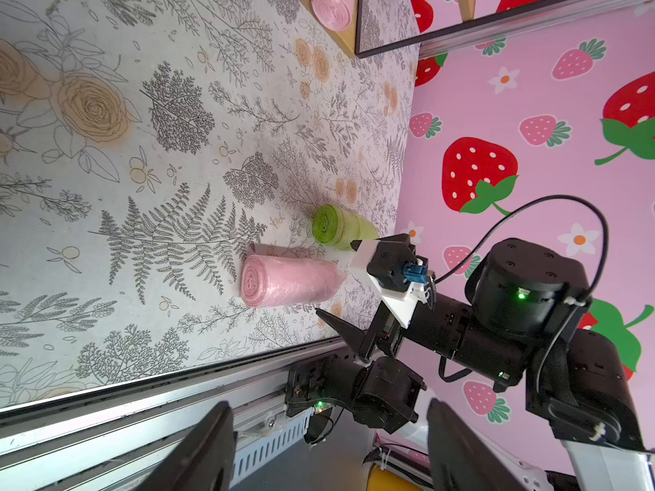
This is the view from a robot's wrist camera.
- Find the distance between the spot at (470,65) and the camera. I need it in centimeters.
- The camera is 67.9 centimetres from the spot at (470,65).
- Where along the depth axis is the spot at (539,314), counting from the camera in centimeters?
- It's 20.9 centimetres away.
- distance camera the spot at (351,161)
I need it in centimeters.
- 47.8 centimetres, roughly.
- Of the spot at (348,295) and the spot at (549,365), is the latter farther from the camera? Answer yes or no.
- no
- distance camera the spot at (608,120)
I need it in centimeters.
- Its depth is about 52.2 centimetres.
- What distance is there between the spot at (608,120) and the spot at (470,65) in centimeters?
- Estimated: 31.1 centimetres.
